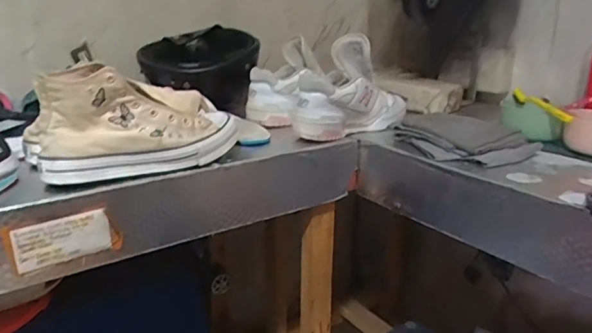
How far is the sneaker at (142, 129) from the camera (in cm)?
64.9
